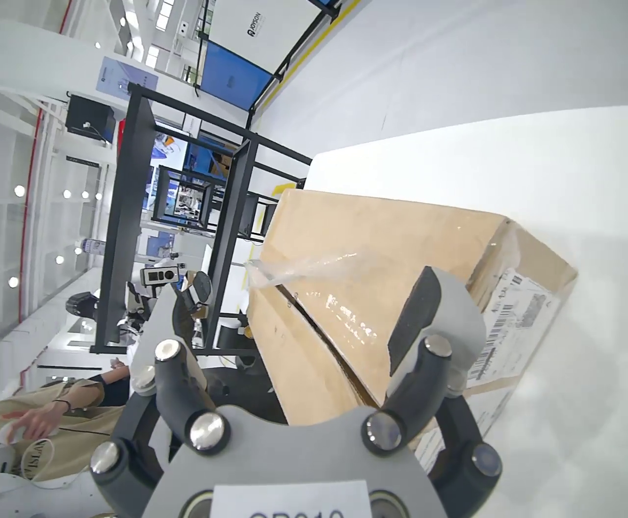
What distance is there between the spot at pixel (x=302, y=196) and the spot at pixel (x=498, y=318) (centimetres)? Format: JSON
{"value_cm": 23.1}
Please compute the straight-line distance between the spot at pixel (x=551, y=286) and the spot at pixel (x=511, y=502). Give it in centimetres. Format: JSON
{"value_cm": 20.7}
From where the camera stands, is the spot at pixel (x=391, y=277) or the spot at pixel (x=302, y=196) closer? Format: JSON
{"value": "spot at pixel (x=391, y=277)"}
What's the depth to the spot at pixel (x=507, y=406) (centimetres)? Format: JSON
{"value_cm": 21.2}
Please identify which of the spot at pixel (x=511, y=502) and the spot at pixel (x=551, y=286) is nearest the camera. Format: JSON
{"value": "spot at pixel (x=551, y=286)"}
Give me the range from the camera to the spot at pixel (x=568, y=354). Give it in centimetres. Format: JSON
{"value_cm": 18.3}
